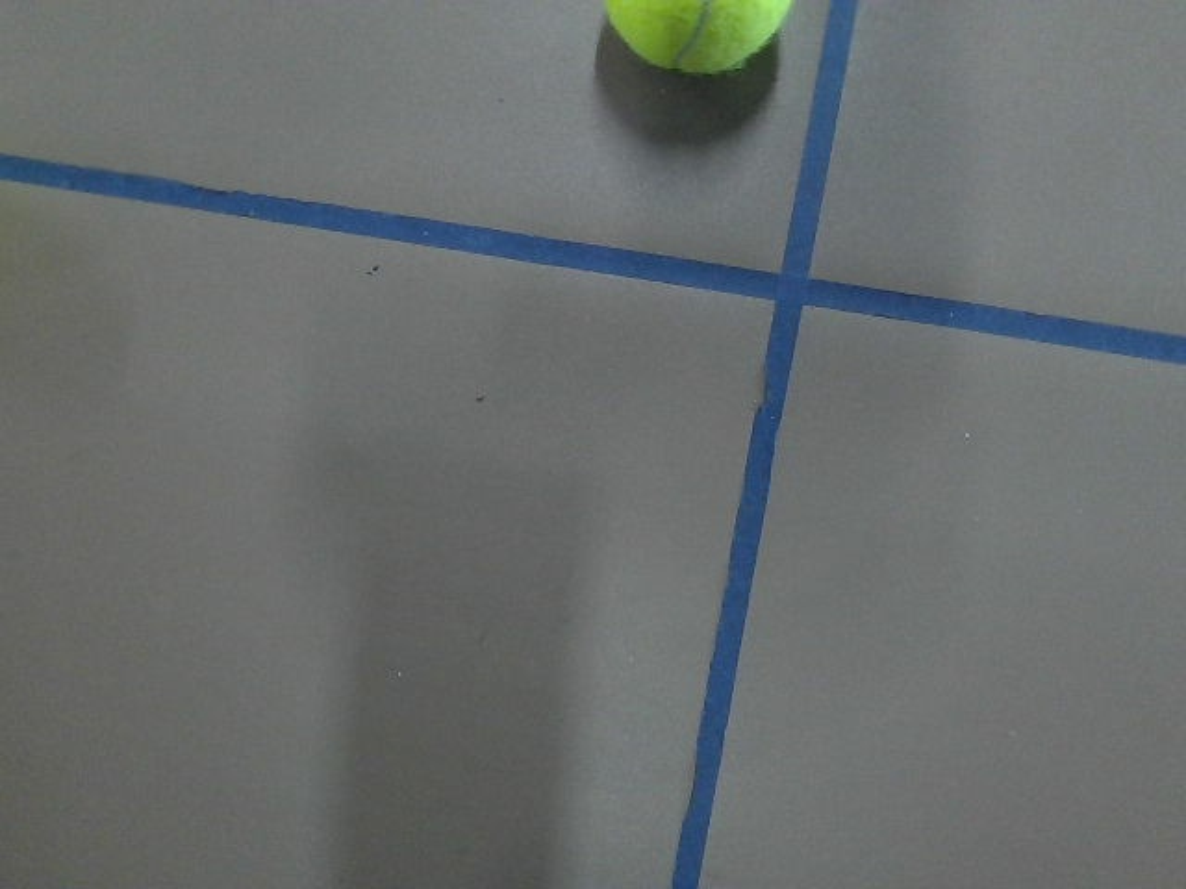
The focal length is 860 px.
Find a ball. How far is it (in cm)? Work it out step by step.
Position in the image: (681, 36)
Edges: (623, 37), (771, 37)
Size in pixels = 771 - 623 = 148 px
Actual size ≈ 4.9 cm
Distance from the camera = focal length × actual size / size in pixels = 860 × 4.9 / 148 = 28.5 cm
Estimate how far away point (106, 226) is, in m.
0.340
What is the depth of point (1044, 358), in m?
0.315
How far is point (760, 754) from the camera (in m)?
0.326
